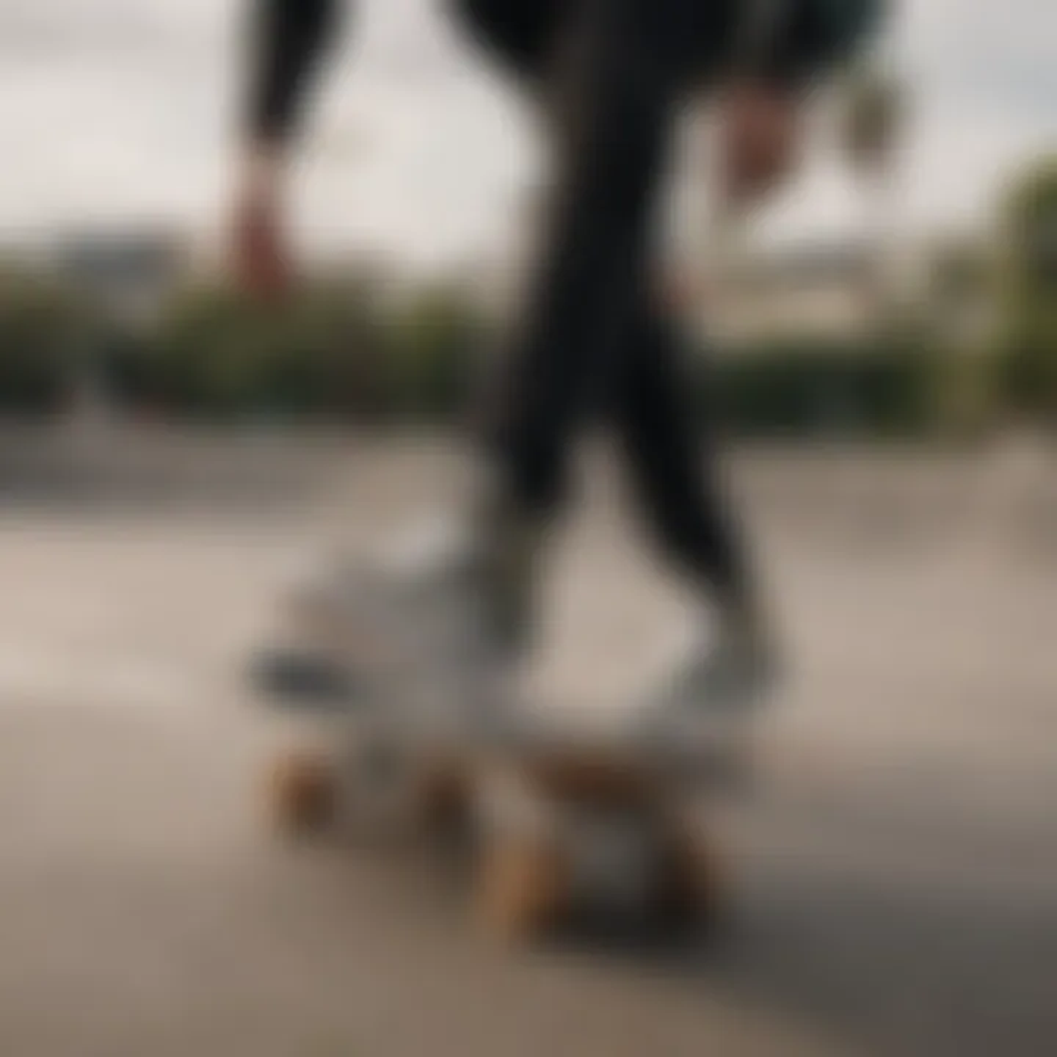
distance the skateboard @ 492,789 and the spot at 319,122
Report lengths in m. A rough figure will do. Leave out the unit.
Answer: 0.6
Under 1 metre from the camera, the spot at 132,862?
Answer: Nope.
How far from the camera would you say the skateboard @ 492,789 is (m)? A rough figure will do. Leave out the unit.
Answer: 2.5
For the log: distance between the spot at 22,222 and the spot at 1056,590 (m)? A rough figure will do. Leave out the unit.
Answer: 1.1
